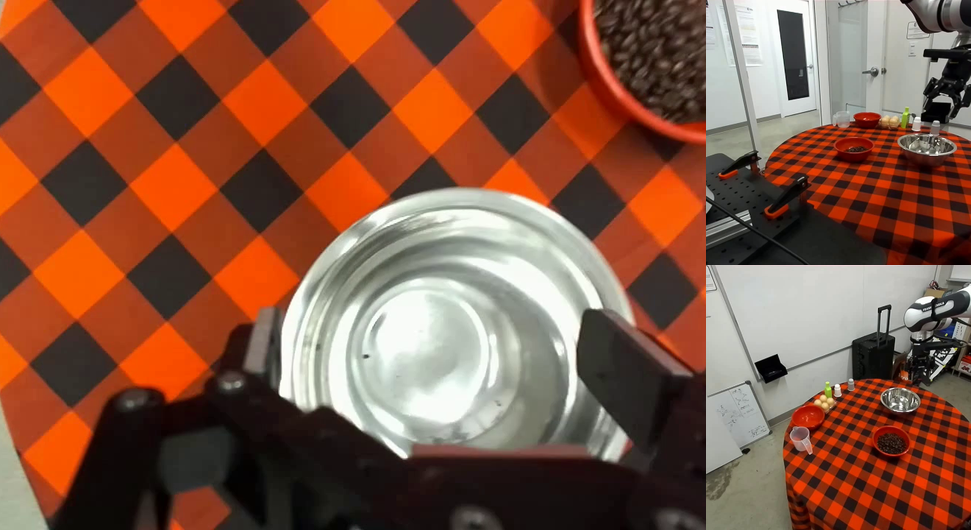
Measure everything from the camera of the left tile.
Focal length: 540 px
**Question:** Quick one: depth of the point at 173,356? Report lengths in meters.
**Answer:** approx. 0.343 m

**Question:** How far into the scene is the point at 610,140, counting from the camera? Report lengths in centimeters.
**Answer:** approx. 37.8 cm

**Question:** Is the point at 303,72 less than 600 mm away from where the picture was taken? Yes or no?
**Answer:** yes

